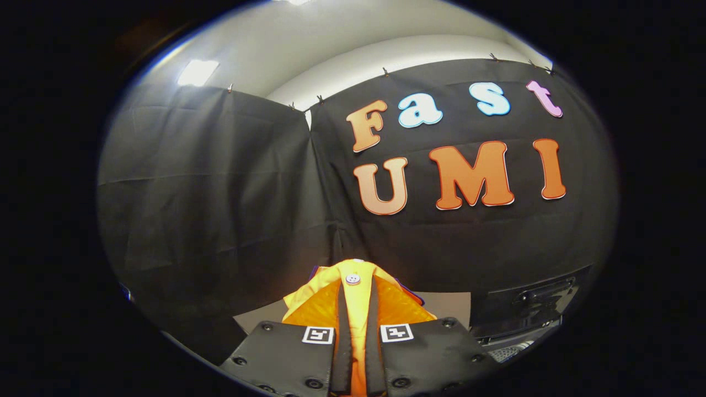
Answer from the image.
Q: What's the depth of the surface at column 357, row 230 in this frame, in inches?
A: About 44.0 inches from the camera.
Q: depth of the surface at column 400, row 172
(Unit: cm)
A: 89.1 centimeters, roughly.
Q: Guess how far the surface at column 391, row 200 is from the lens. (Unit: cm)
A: The surface at column 391, row 200 sits about 93.9 centimeters away.
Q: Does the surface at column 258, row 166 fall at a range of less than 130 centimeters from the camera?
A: Yes
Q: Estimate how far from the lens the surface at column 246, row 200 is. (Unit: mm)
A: 680 millimeters.
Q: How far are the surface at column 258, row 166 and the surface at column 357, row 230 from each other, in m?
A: That's roughly 0.728 meters.
